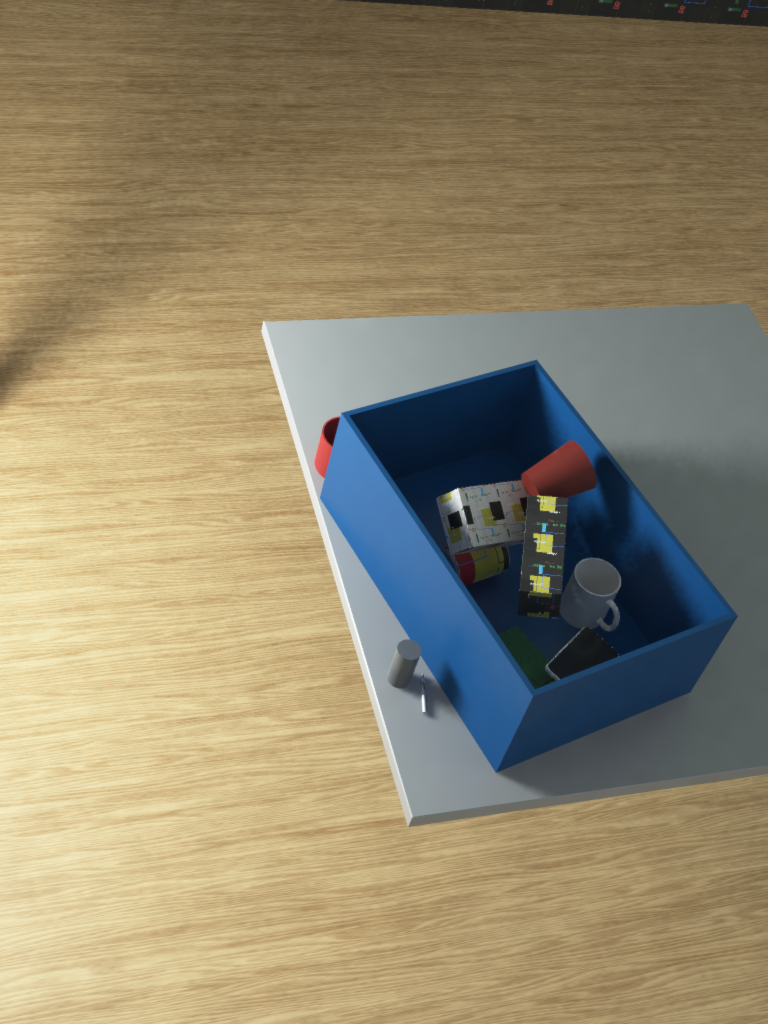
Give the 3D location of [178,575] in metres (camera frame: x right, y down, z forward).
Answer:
(-0.474, 0.147, 3.555)

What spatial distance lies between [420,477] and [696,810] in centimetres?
114.6

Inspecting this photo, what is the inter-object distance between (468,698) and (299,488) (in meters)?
1.450

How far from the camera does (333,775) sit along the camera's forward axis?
3.295 meters

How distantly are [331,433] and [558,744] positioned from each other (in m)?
0.700

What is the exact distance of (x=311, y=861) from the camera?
315.5cm

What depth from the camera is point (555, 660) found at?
8.252 ft

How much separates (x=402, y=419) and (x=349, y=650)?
3.275 feet

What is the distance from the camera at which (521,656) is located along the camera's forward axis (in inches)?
100.11

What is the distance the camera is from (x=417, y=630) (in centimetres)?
252.5

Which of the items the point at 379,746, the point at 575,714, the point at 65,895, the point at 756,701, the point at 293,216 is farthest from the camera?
the point at 293,216

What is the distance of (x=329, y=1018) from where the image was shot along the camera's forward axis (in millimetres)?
2950

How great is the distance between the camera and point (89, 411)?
12.550 feet

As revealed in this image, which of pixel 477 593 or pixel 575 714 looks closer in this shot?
pixel 575 714

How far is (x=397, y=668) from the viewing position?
8.050 ft

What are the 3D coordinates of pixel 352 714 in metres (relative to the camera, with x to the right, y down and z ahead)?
(-0.070, 0.448, 3.404)
